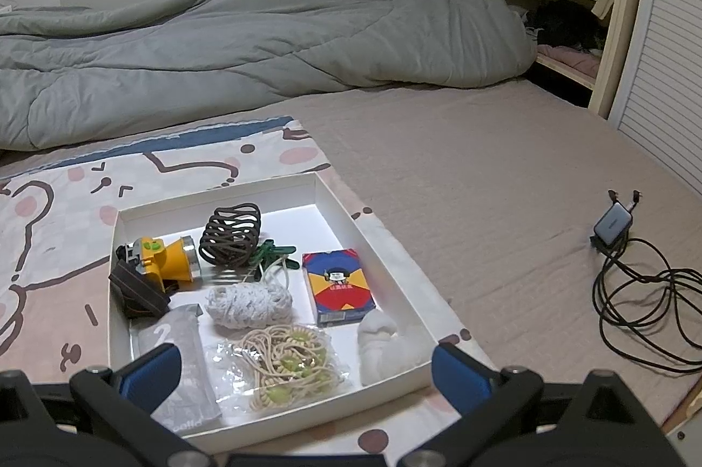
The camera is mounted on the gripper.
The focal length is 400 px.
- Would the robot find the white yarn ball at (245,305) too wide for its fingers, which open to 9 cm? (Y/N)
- N
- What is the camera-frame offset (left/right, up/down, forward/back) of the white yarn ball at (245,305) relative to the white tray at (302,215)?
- 4.9 cm to the left, 9.6 cm down, 17.1 cm back
